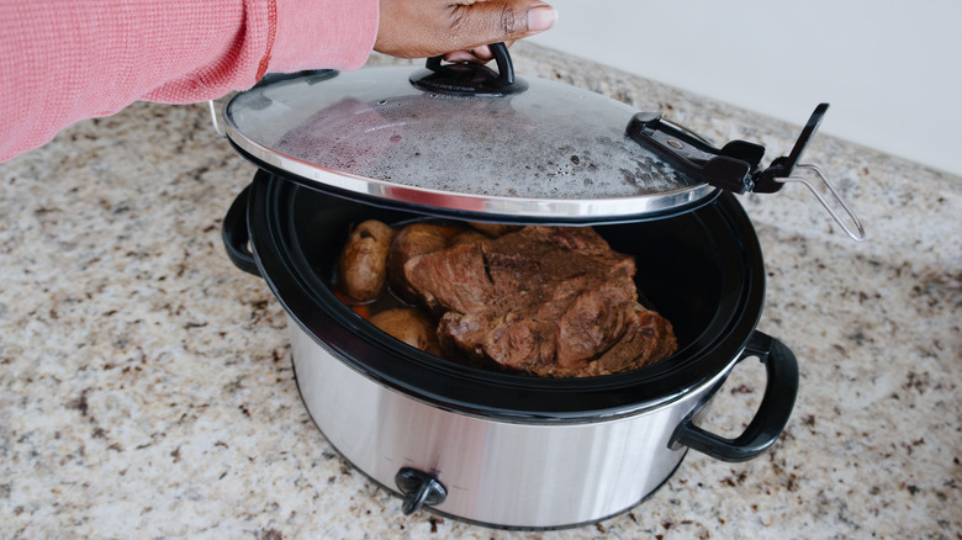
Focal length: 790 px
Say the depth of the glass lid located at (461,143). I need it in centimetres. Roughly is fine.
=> 45
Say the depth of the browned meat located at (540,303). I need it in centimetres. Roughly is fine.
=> 56
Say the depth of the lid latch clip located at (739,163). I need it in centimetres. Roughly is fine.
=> 44
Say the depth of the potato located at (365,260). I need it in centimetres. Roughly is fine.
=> 61
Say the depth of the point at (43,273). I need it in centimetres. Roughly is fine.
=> 69
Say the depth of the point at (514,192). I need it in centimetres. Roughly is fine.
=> 43
